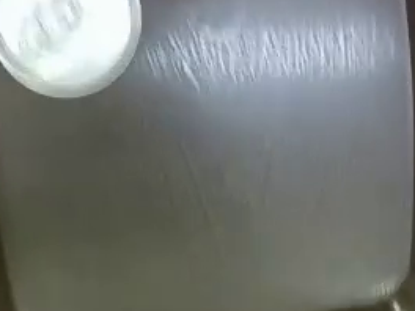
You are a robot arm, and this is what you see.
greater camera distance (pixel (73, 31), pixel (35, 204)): pixel (35, 204)
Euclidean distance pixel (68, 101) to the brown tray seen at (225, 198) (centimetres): 10
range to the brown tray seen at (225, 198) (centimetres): 33
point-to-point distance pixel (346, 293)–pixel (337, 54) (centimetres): 15
